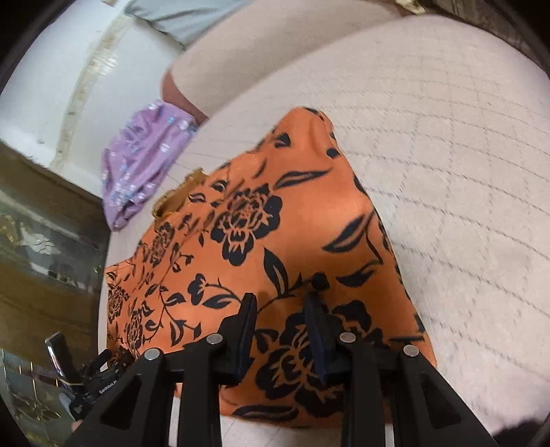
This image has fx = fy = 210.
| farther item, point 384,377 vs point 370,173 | point 370,173 |
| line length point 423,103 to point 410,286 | 0.181m |
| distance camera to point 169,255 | 0.234m |
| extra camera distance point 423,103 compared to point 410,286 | 0.032m |
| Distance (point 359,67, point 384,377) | 0.350m |
